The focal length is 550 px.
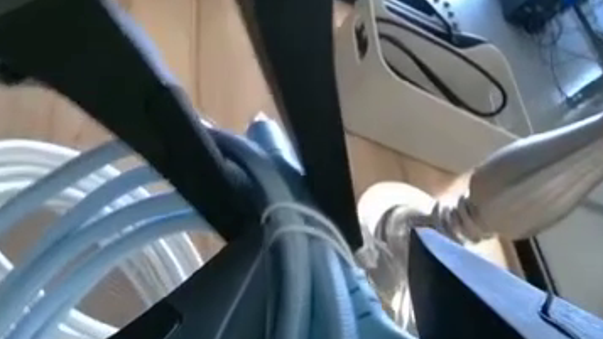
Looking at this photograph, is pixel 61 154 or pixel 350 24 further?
pixel 350 24

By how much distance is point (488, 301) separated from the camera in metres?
0.076

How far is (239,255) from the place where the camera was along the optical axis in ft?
0.301

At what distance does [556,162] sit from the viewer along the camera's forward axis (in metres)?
0.325

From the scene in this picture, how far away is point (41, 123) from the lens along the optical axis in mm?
336

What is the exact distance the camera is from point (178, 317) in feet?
0.229

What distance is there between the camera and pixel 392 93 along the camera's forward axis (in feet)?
1.535

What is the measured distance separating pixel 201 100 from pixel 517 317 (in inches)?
14.67

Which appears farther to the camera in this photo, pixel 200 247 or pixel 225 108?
pixel 225 108

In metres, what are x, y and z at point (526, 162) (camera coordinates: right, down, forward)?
(0.134, -0.004, 0.333)

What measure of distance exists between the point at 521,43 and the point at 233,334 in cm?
327.9

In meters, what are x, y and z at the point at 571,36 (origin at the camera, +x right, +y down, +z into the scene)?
(1.587, -0.785, 3.253)

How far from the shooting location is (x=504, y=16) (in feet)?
10.206

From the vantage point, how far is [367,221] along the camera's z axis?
419 mm

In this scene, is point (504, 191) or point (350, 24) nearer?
point (504, 191)

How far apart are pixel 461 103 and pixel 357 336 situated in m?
0.502

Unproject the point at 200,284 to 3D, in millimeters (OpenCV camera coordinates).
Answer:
(-15, 17, 81)

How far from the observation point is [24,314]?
139 mm

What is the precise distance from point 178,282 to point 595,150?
242 mm

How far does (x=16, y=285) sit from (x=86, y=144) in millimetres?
224

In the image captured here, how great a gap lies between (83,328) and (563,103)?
3.087 metres

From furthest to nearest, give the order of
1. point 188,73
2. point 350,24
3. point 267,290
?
point 350,24
point 188,73
point 267,290

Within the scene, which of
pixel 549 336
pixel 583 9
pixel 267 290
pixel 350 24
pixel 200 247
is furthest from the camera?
pixel 583 9
